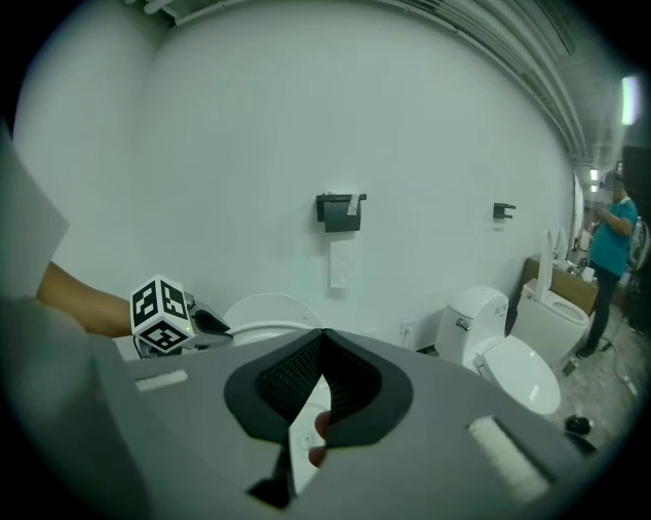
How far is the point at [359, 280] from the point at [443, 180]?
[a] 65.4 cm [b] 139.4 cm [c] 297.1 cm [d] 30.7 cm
a
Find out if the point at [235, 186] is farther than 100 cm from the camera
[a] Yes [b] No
b
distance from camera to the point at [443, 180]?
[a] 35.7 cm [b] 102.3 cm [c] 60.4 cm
c
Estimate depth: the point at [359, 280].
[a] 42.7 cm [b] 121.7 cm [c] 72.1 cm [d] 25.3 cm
c
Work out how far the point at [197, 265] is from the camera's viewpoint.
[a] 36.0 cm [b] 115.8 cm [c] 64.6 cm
c
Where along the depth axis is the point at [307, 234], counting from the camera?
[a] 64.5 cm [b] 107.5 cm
a
